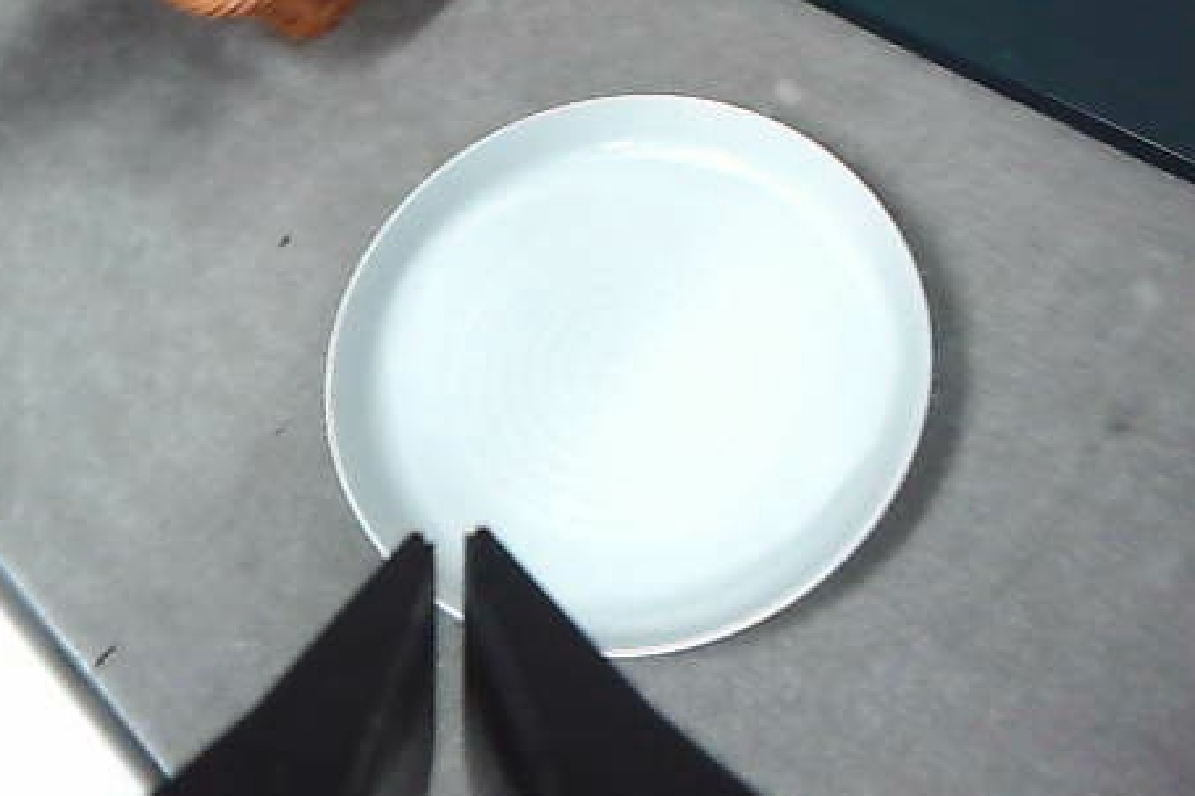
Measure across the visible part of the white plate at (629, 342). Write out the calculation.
Physical span ~ 18.4 cm
Edges: (348, 294), (914, 443)
Span in pixels = sqrt((914 - 348)**2 + (443 - 294)**2) = 585 px
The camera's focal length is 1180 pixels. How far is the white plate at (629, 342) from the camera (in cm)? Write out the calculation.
Depth = focal length * physical span / span in pixels = 1180 * 18.4 / 585 = 37.1 cm
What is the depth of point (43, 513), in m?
0.42
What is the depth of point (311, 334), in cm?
42.1
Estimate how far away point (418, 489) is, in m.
0.38
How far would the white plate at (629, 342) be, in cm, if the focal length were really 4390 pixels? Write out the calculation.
Depth = focal length * physical span / span in pixels = 4390 * 18.4 / 585 = 138.1 cm
